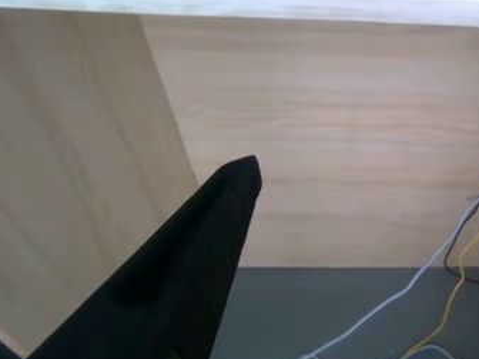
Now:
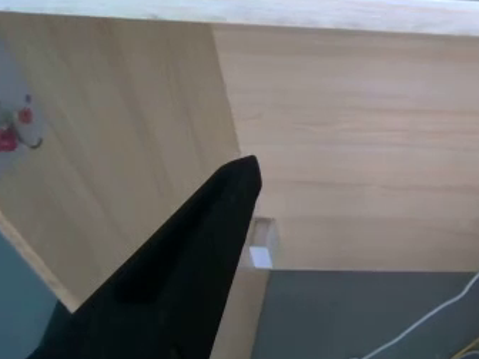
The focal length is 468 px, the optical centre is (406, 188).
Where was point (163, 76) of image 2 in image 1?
[74, 70]
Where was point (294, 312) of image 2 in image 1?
[250, 308]
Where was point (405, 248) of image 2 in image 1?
[361, 243]
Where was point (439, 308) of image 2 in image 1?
[395, 303]
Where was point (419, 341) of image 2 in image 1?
[374, 335]
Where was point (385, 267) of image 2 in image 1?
[343, 262]
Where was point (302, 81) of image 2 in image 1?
[238, 77]
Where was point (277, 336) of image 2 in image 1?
[231, 332]
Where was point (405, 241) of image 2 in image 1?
[360, 236]
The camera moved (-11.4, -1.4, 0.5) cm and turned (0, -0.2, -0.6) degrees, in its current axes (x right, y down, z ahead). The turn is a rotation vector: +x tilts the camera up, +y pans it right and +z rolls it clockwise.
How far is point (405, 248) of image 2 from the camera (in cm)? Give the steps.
Match in image 1: (361, 243)
Lens distortion: small
With the camera's turn undone = (361, 243) rotated by (0, 0.2, 0.6) degrees = (362, 243)
Parallax in x = 362 - 405 = -43 px
Pixels from centre = 362 - 406 = -44 px
Depth = (focal length * move right - pixels from centre * move ahead) / parallax = (468 * (-11.4) - (-44) * 0.5) / (-43) = (-5335.2 - (-22)) / (-43) = -5313.2 / (-43) = 123.6 cm
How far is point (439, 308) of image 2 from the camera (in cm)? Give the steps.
Match in image 1: (395, 303)
Lens distortion: small
With the camera's turn undone = (395, 303) rotated by (0, 0.2, 0.6) degrees = (395, 303)
Parallax in x = 395 - 439 = -44 px
Pixels from centre = 395 - 406 = -11 px
Depth = (focal length * move right - pixels from centre * move ahead) / parallax = (468 * (-11.4) - (-11) * 0.5) / (-44) = (-5335.2 - (-5.5)) / (-44) = -5329.7 / (-44) = 121.1 cm
